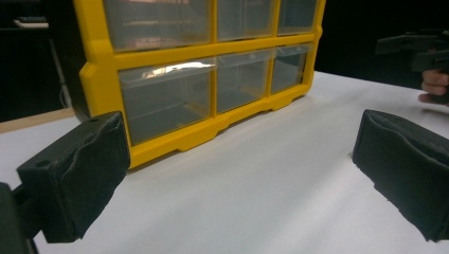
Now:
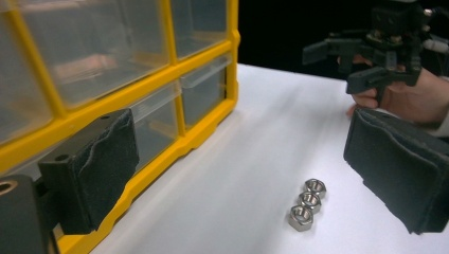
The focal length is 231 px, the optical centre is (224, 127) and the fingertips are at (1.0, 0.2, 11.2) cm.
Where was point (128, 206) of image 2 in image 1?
[227, 126]
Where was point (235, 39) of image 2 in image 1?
[318, 33]
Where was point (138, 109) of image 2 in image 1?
[249, 55]
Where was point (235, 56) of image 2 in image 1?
[316, 47]
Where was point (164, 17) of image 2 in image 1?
[275, 1]
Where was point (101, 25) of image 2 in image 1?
out of view
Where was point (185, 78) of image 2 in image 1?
[280, 49]
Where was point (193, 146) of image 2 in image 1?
[273, 107]
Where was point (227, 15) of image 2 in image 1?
[315, 13]
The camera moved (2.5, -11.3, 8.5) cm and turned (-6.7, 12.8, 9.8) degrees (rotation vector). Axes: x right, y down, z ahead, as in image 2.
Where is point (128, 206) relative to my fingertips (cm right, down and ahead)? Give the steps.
Match in image 1: (227, 126)
Lens distortion: small
With the camera's turn undone = (227, 126) rotated by (6.7, -12.8, -9.8) degrees = (172, 103)
Parallax in y = 103 - 206 = -103 px
Pixels from centre = 103 - 127 = -24 px
Depth = (focal length × move down - pixels from centre × move ahead) / parallax = (231 × (-11.3) - (-24) × 8.5) / (-103) = (-2610.3 - (-204)) / (-103) = -2406.3 / (-103) = 23.4 cm
Right of the camera ≈ -9.8 cm
Down from the camera ≈ 8.2 cm
From the fingertips = (right, down, depth) - fingertips = (-9.8, 8.2, 23.4) - (1.0, 0.2, 11.2) = (-10.8, 8.0, 12.2) cm
Between the fingers? no
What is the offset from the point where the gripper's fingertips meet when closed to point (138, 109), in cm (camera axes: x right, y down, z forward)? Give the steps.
Match in image 1: (249, 55)
Lens distortion: small
With the camera's turn undone = (249, 55) rotated by (6.7, -12.8, -9.8) degrees = (182, 25)
Parallax in y = 25 - 109 = -84 px
Pixels from centre = 25 - 127 = -102 px
Depth = (focal length × move down - pixels from centre × move ahead) / parallax = (231 × (-11.3) - (-102) × 8.5) / (-84) = (-2610.3 - (-867)) / (-84) = -1743.3 / (-84) = 20.8 cm
Right of the camera = (x - centre x) × depth / focal length = (138 - 224) × 20.8 / 231 = -7.7 cm
Down from the camera = (y - centre y) × depth / focal length = (109 - 127) × 20.8 / 231 = -1.6 cm
From the fingertips = (right, down, depth) - fingertips = (-7.7, -1.6, 20.8) - (1.0, 0.2, 11.2) = (-8.7, -1.8, 9.6) cm
Between the fingers? no
